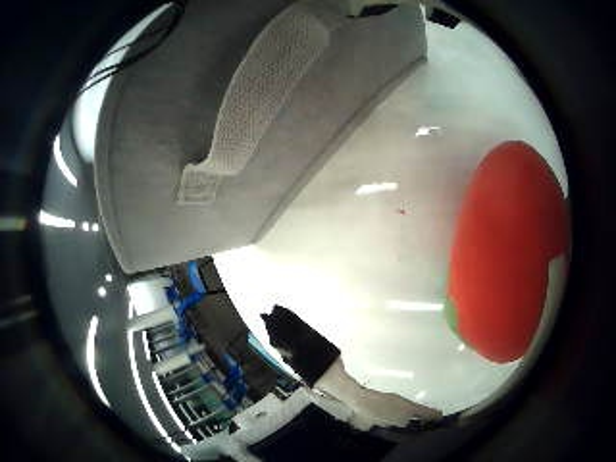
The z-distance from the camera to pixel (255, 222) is 151mm.
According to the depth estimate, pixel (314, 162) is 127mm from the camera.
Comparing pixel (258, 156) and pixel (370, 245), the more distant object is pixel (370, 245).
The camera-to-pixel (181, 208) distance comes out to 73mm.
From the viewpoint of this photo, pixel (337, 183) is 127mm away.
